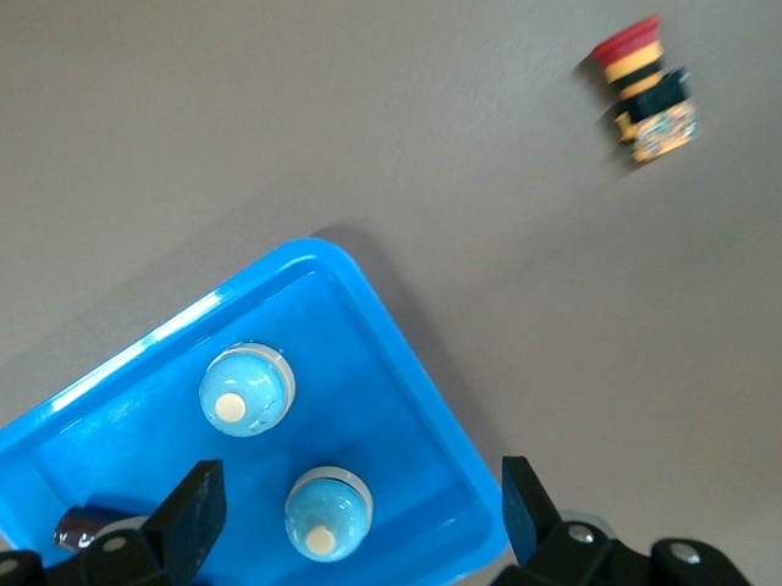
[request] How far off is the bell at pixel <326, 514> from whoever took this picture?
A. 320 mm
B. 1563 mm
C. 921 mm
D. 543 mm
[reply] A
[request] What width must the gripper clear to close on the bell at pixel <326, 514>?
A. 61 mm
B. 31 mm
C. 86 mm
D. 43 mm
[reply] A
